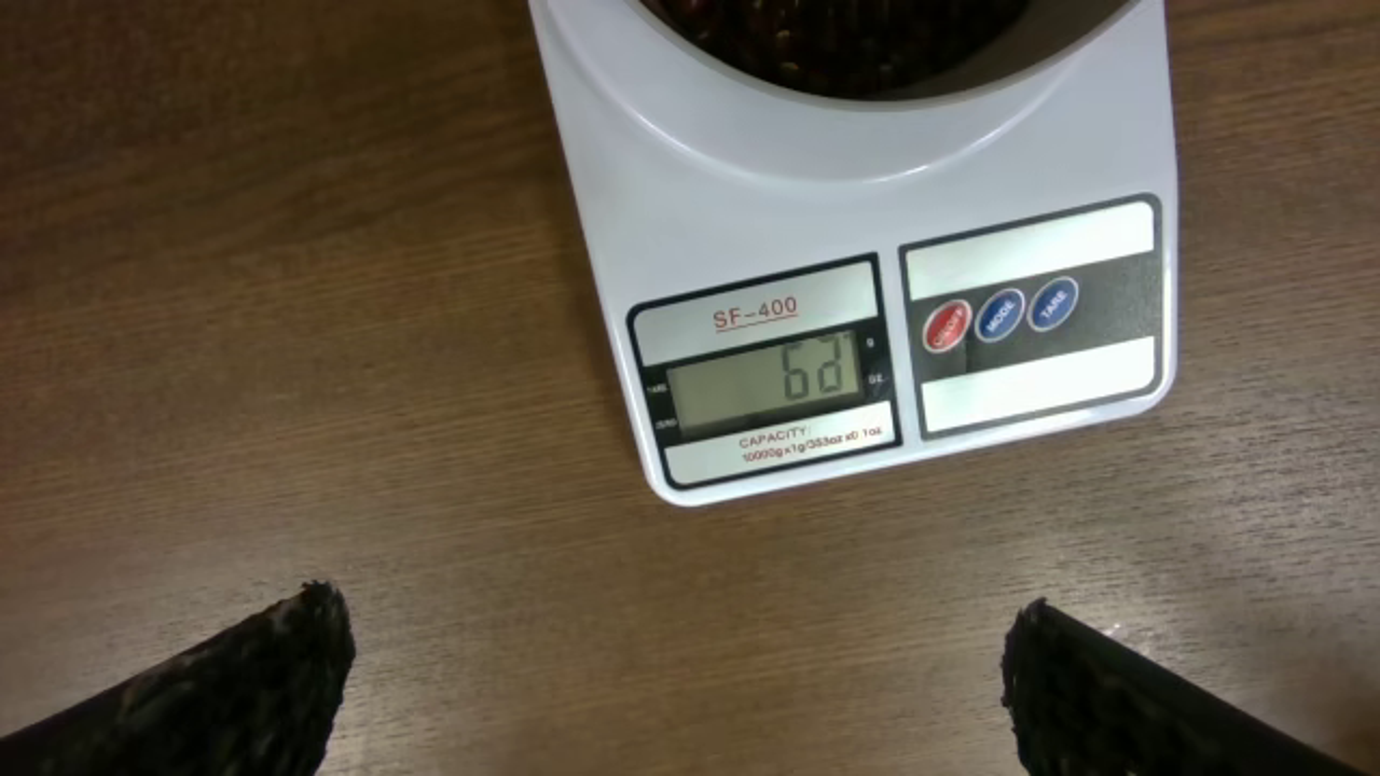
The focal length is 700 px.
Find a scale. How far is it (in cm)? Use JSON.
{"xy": [885, 261], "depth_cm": 18.4}
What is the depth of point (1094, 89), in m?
0.173
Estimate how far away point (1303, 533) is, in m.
0.218
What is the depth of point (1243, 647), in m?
0.225
